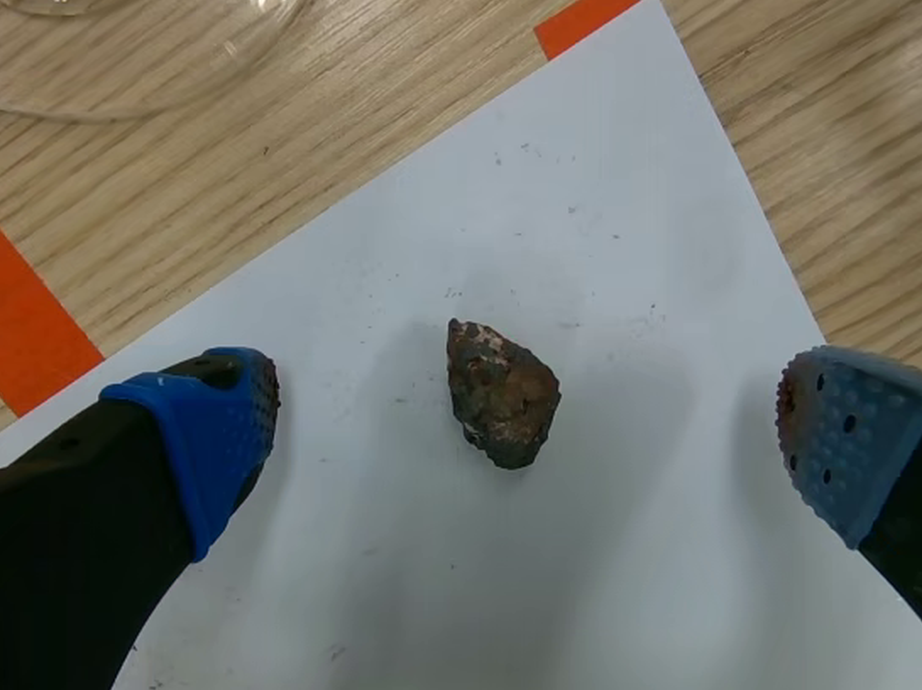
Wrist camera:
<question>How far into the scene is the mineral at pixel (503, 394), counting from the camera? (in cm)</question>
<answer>11.7 cm</answer>
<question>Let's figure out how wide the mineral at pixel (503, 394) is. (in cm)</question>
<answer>2.2 cm</answer>
